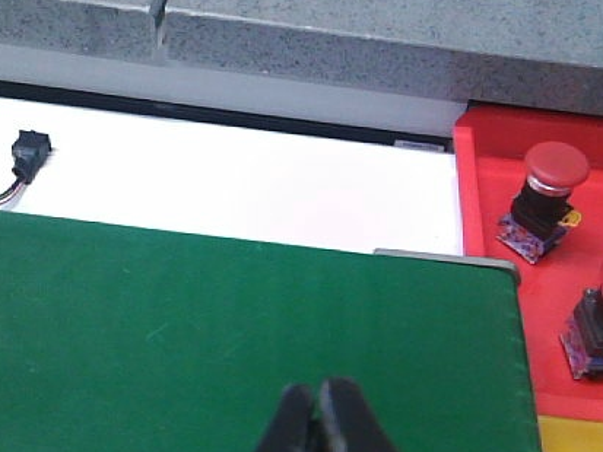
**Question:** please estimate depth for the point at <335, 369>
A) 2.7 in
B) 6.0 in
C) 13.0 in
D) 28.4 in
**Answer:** C

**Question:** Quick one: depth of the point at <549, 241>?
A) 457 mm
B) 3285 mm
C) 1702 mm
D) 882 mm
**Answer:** A

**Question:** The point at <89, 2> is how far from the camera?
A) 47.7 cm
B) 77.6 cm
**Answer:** A

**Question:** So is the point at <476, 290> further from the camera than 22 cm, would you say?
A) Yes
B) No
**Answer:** A

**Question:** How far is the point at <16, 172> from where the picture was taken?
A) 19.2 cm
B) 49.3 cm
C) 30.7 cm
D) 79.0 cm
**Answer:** B

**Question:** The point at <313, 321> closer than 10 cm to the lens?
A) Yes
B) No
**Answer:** B

